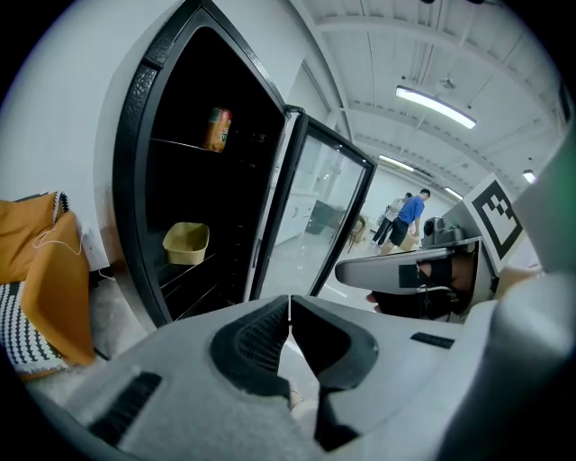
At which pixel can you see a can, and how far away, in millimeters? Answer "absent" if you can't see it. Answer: column 216, row 130, 250 mm
